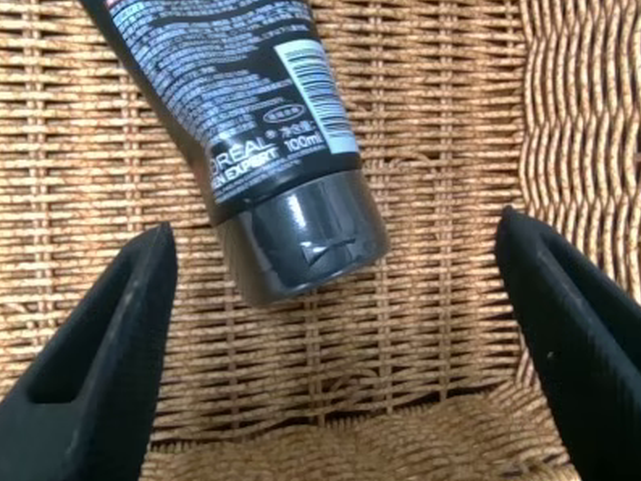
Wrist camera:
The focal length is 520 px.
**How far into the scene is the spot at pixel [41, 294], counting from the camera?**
Estimated at 6.2 in.

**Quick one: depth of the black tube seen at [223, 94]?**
5.4 in from the camera.

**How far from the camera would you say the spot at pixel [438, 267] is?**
I'd say 8.1 in.

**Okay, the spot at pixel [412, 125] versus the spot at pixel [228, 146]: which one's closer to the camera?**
The spot at pixel [228, 146] is in front.

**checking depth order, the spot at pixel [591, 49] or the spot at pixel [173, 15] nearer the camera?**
The spot at pixel [173, 15] sits closer.

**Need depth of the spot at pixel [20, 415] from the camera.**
The camera is 2.7 in from the spot at pixel [20, 415].

